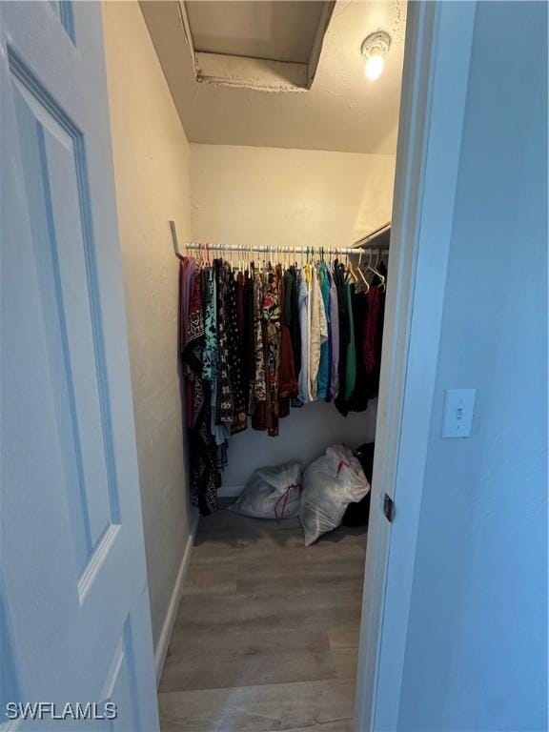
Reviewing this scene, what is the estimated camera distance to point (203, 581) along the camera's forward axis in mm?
1633

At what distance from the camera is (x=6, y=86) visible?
0.34 m

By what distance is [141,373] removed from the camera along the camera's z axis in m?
1.07

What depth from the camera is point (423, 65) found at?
562 mm

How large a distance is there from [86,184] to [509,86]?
31.0 inches

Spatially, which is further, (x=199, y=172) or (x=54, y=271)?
(x=199, y=172)

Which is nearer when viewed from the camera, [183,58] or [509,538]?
[509,538]

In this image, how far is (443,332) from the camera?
650 millimetres

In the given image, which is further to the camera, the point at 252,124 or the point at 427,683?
the point at 252,124

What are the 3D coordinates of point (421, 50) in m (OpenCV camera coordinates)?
(0.27, -0.58, 0.57)

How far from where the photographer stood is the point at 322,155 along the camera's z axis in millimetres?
1994

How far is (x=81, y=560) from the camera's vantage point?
503 mm

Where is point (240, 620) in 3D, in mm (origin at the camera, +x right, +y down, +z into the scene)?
(-156, 1175, 1431)

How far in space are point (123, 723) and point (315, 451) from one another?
5.98 feet

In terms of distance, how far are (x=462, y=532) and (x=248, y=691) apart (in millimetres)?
1072

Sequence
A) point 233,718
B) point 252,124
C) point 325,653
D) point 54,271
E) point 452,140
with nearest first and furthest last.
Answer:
point 54,271 → point 452,140 → point 233,718 → point 325,653 → point 252,124

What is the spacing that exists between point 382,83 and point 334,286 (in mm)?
902

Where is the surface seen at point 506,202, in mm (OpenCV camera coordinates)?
(459, -323, 613)

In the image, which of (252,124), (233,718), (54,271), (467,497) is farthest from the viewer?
(252,124)

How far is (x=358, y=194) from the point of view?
206 centimetres

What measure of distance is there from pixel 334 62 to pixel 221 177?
0.91 m

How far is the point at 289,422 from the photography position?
2.30 metres

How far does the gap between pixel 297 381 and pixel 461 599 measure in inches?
45.9
